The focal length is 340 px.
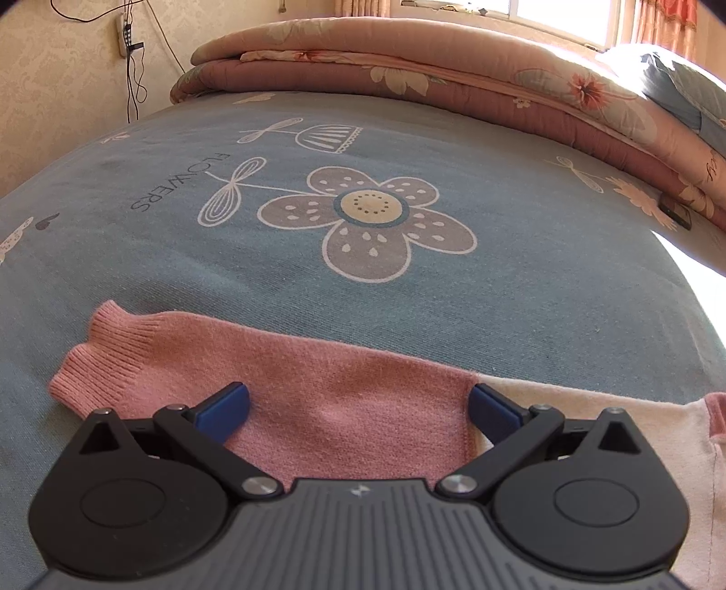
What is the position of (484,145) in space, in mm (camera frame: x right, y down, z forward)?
(184, -236, 434)

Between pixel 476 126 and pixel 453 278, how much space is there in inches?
17.78

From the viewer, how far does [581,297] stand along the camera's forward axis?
0.694 feet

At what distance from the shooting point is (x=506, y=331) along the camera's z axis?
0.616ft

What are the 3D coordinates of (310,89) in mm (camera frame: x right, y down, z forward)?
(-113, -508, 668)

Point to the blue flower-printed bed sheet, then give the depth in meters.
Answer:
(499,272), 0.226 meters

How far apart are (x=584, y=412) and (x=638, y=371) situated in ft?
0.247

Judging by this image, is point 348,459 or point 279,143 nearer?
point 348,459

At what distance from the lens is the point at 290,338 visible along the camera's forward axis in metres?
0.169

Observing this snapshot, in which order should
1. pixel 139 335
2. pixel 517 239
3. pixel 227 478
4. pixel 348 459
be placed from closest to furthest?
pixel 227 478
pixel 348 459
pixel 139 335
pixel 517 239

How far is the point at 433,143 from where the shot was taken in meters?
0.414

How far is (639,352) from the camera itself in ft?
0.578

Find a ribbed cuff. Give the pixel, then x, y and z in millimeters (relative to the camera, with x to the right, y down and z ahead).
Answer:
[107, 359], at (-141, 30, 150)

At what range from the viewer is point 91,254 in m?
0.224

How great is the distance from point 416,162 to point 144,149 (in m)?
0.414

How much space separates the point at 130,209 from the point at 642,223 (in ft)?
2.018

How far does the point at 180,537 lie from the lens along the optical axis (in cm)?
4.1

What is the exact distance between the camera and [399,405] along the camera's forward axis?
0.480 feet

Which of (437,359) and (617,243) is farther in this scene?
(617,243)
